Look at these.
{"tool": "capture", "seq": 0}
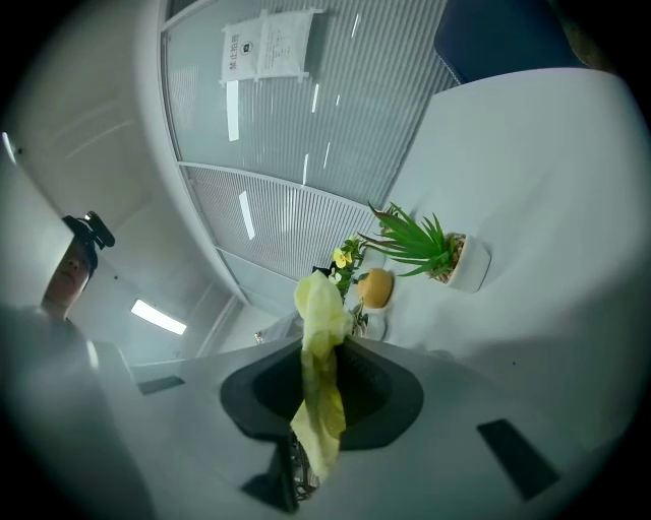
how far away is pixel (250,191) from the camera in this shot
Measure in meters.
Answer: 1.0 metres
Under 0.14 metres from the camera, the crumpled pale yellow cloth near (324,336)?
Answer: yep
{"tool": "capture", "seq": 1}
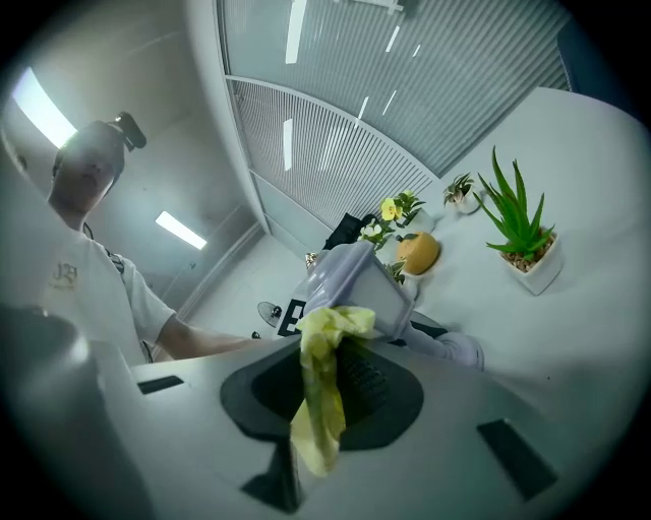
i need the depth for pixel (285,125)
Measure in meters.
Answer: 0.9 metres
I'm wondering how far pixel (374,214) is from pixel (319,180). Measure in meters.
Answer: 0.5 metres
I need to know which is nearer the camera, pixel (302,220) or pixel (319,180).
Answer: pixel (319,180)
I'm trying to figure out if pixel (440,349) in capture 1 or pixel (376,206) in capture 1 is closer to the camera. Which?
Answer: pixel (440,349) in capture 1
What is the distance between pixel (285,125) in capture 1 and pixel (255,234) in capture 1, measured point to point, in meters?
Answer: 3.2 metres
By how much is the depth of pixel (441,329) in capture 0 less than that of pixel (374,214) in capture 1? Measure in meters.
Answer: 0.9 metres
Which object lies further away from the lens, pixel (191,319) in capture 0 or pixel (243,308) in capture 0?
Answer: pixel (243,308) in capture 0
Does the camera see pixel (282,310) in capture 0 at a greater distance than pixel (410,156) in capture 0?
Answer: yep
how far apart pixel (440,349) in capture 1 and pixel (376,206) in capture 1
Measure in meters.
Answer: 1.0 metres
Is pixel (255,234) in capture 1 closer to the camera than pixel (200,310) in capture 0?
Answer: nope
